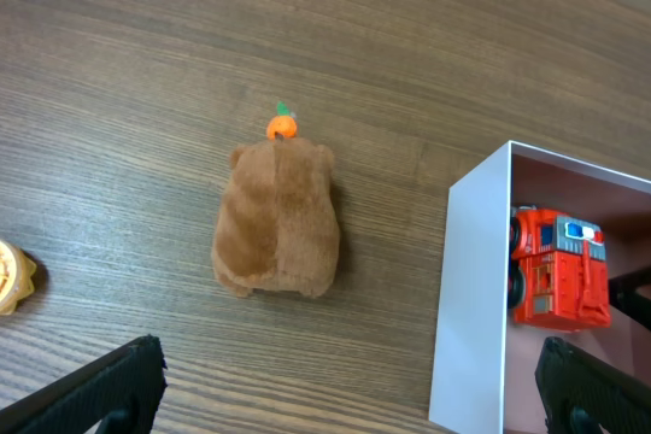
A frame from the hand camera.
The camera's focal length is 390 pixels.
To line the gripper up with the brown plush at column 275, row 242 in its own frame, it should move 4.3 cm left and 3.7 cm down.
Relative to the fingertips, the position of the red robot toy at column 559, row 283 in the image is higher.
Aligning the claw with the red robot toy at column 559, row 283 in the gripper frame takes 13.7 cm right and 8.0 cm down.
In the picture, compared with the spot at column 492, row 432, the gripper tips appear higher.
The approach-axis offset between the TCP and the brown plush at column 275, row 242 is 12.0 cm.
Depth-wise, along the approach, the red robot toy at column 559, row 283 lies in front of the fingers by 14.1 cm.
